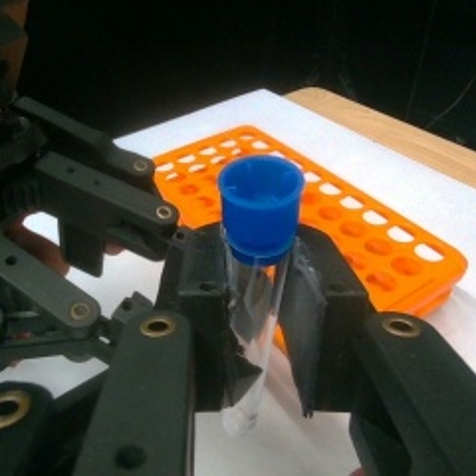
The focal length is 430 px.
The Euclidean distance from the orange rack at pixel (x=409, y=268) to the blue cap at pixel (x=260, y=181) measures 9 in.
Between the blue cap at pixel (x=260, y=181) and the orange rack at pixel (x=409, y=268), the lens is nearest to the blue cap.
